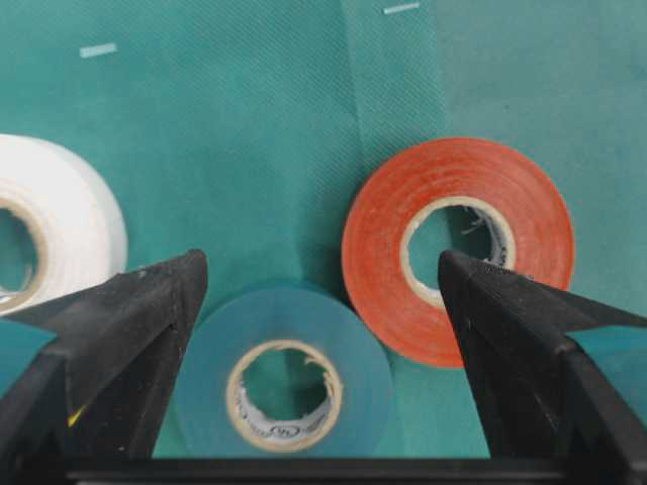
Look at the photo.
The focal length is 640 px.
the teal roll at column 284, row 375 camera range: 0.23 m
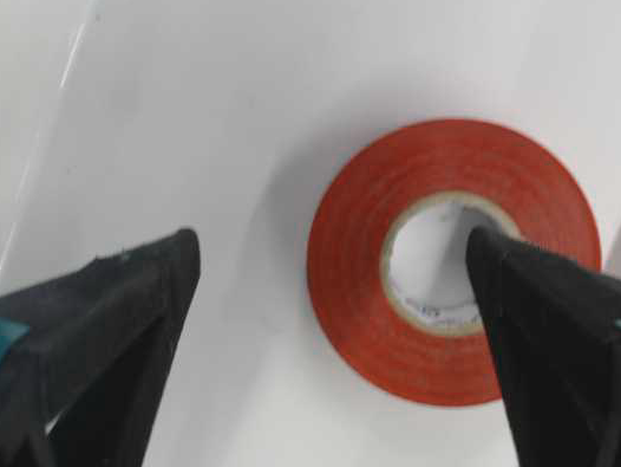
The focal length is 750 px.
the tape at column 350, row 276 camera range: 0.19 m
